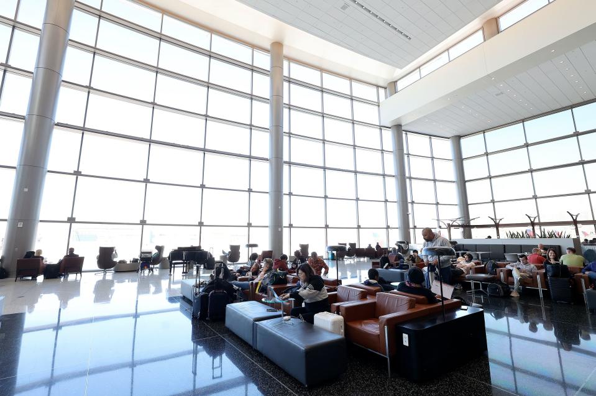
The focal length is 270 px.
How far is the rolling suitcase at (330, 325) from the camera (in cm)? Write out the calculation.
Edge pixels: (313, 316), (344, 327)
Physical size ≈ 36.2 cm
Size in the image = √((344 - 313)² + (327 - 316)²) = 33 px
Distance = focal length · physical size / size in the image = 270 · 36.2 / 33 = 296.2 cm
